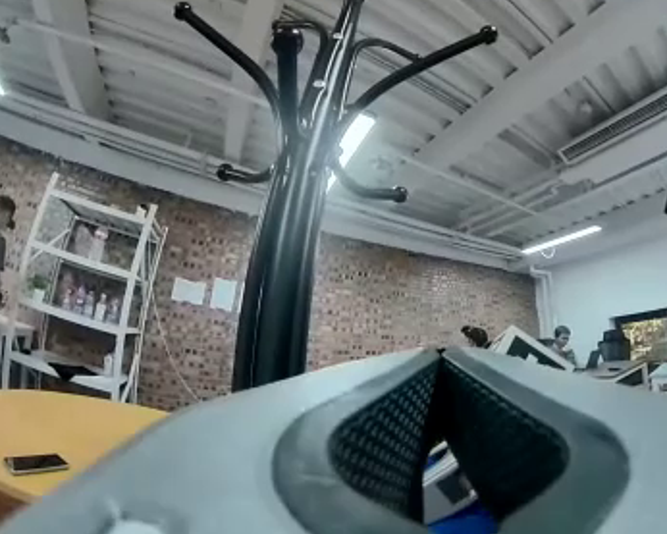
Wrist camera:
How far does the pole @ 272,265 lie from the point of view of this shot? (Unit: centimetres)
I'd say 26.9 cm.

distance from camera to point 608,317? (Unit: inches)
Its depth is about 127.2 in.

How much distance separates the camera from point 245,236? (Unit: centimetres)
The depth is 335.4 cm.

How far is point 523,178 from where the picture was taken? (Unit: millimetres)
It's 2750 mm away.

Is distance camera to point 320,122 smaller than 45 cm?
Yes

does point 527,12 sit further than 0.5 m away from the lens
Yes

